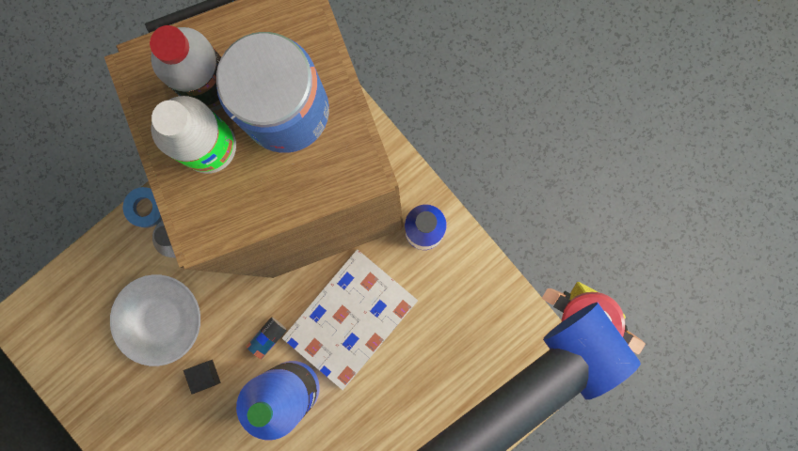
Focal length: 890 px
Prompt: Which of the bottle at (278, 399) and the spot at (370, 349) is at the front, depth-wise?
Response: Of the bottle at (278, 399) and the spot at (370, 349), the one in front from the camera's view is the bottle at (278, 399).

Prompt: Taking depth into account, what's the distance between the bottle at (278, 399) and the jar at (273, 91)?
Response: The distance of the bottle at (278, 399) from the jar at (273, 91) is about 0.53 m.

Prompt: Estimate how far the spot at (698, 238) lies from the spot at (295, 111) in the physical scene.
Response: The segment joining the spot at (295, 111) and the spot at (698, 238) has a length of 1.60 m.

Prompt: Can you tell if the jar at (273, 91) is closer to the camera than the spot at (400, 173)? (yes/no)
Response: Yes.

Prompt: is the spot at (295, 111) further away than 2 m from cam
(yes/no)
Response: No.

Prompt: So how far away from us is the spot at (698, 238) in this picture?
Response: The camera is separated from the spot at (698, 238) by 2.13 m.

